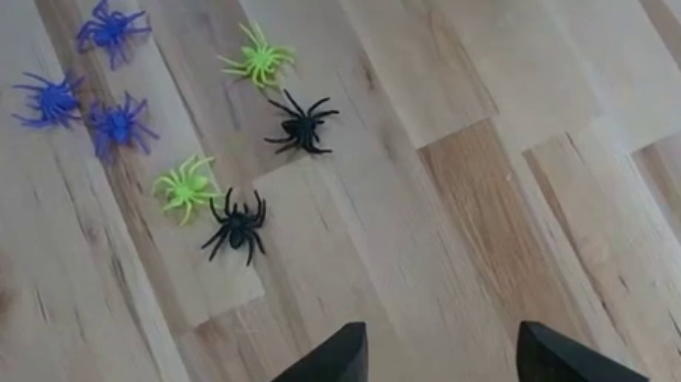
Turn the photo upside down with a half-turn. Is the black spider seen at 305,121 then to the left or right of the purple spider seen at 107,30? left
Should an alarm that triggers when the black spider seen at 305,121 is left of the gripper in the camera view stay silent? no
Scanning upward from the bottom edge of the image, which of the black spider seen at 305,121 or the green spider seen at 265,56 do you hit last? the green spider
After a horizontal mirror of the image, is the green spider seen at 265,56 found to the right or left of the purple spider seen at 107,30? left
